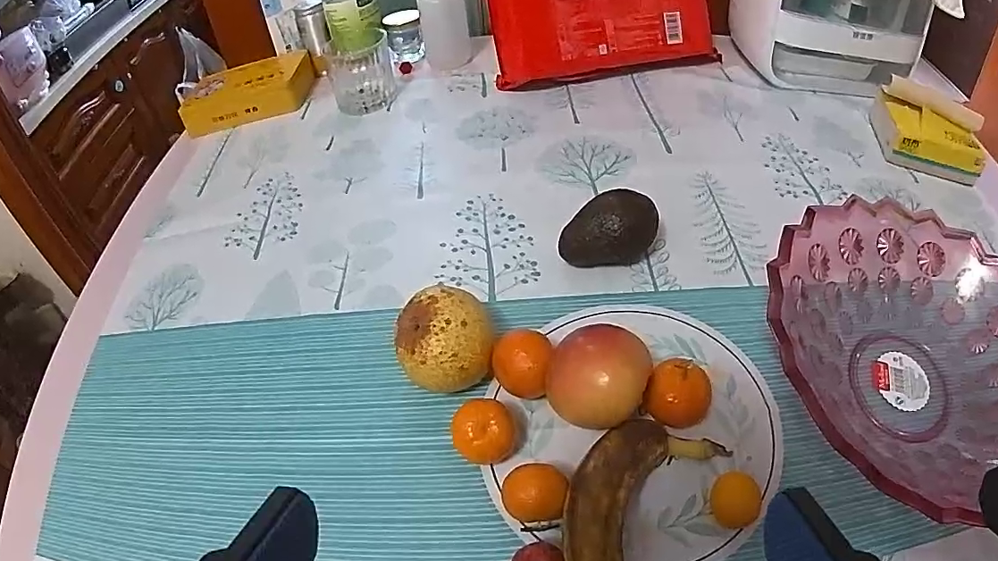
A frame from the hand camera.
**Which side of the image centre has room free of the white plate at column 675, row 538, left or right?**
left

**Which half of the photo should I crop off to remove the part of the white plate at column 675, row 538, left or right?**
right

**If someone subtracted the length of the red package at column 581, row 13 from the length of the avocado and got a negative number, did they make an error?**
no

